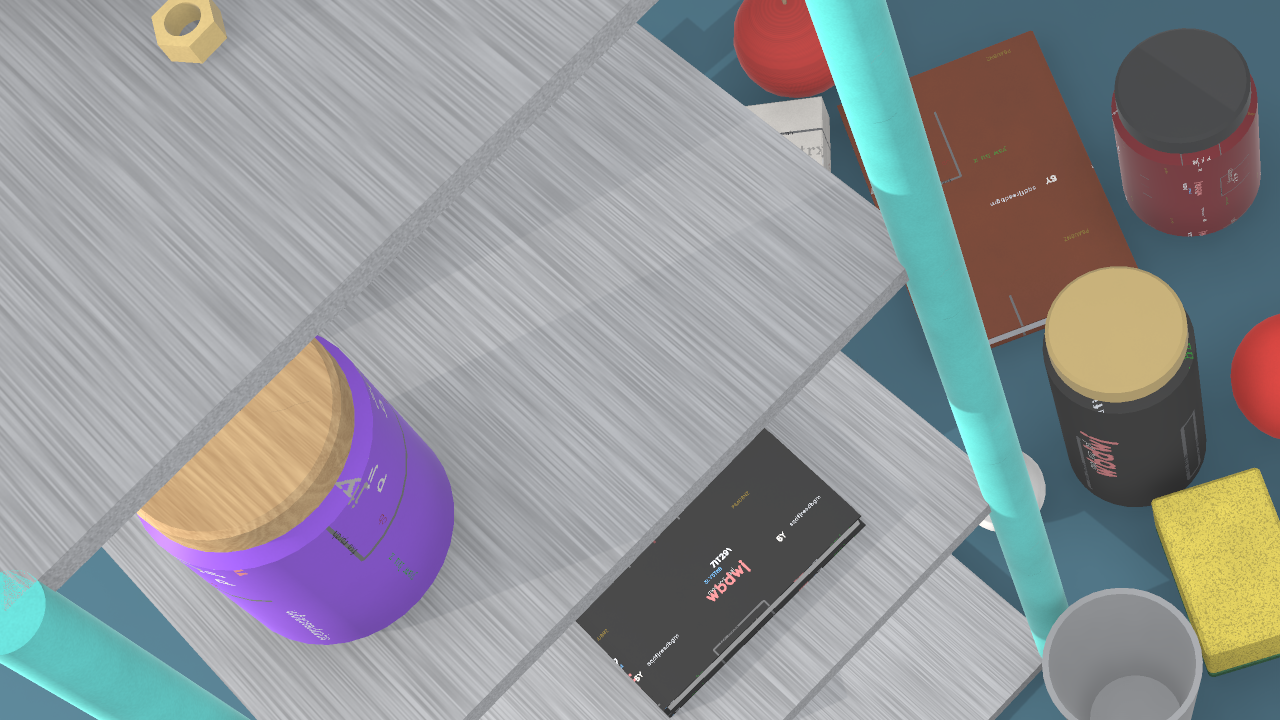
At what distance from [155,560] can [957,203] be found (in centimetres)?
61.5

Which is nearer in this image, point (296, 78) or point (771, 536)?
point (296, 78)

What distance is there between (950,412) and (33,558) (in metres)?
0.767

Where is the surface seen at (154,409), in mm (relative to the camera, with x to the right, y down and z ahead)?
(-118, 12, 554)

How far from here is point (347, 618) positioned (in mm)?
743

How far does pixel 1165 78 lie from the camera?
117.5cm

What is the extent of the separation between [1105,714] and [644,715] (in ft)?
0.972

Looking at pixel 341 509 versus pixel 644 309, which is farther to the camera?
pixel 644 309

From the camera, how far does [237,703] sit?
128.5cm

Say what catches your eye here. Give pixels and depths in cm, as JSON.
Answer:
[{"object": "sponge", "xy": [1226, 567], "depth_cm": 113.0}]

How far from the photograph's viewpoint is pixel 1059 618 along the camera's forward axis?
1.078 metres

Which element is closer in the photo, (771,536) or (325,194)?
(325,194)

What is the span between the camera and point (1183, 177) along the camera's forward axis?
1.185 m

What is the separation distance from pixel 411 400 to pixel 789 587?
0.780 feet

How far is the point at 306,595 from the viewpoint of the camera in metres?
0.720

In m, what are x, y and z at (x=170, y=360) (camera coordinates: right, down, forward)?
(-0.115, 0.000, 0.559)

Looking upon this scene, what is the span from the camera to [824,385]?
101.1cm

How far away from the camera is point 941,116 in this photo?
130.8cm
